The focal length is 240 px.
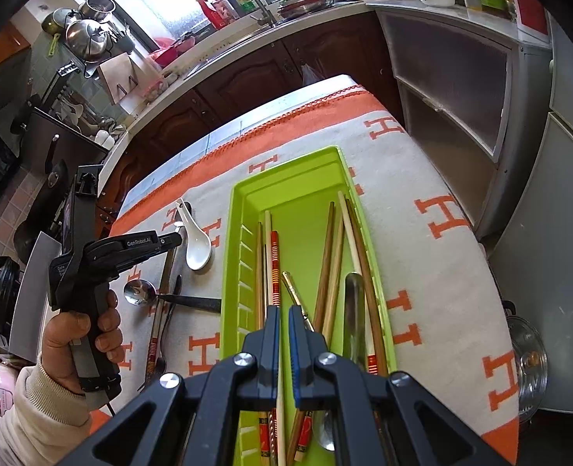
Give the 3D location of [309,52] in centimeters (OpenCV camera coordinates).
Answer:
(8.6, -66.2, 68.5)

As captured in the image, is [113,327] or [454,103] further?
[454,103]

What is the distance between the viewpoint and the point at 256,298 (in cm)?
20.7

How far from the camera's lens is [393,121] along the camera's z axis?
0.880 ft

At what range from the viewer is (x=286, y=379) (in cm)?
16.2

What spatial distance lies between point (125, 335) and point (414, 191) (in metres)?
0.42

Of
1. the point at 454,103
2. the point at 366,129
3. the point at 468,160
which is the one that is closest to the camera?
the point at 366,129

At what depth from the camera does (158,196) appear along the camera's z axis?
0.44 metres

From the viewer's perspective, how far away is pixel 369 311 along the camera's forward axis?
0.16 meters

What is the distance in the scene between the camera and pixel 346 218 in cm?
21.1

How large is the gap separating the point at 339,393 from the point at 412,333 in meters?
0.12

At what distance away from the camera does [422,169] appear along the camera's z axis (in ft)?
0.69

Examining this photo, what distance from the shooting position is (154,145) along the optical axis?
0.88 m

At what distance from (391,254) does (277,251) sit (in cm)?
10.6

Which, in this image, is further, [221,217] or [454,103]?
[454,103]

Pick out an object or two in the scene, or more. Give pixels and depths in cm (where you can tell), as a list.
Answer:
- white spoon (198, 247): 28.7 cm
- green tray (287, 167): 23.3 cm
- glass lid (527, 356)
- metal spoon (354, 305)
- cream chopstick (267, 239): 24.0 cm
- dark-handled utensil (196, 303): 24.2 cm

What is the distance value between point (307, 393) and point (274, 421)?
11.9cm

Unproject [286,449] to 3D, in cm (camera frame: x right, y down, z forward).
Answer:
(0.1, 16.4, 12.5)
